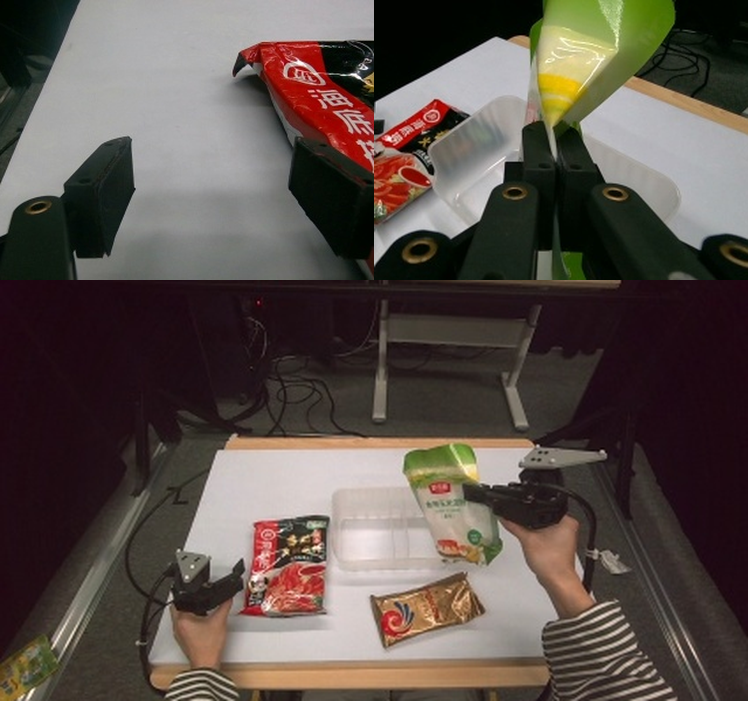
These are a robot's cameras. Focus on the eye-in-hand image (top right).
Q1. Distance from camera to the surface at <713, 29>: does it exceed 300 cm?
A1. No

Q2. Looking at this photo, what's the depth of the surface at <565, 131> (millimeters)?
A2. Approx. 105 mm

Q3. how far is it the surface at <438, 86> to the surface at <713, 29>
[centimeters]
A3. Approx. 154.9 cm

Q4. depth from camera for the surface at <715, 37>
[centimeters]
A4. Approx. 158.8 cm

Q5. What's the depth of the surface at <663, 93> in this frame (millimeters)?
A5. Approx. 514 mm

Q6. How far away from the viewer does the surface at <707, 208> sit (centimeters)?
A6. Approx. 34.7 cm

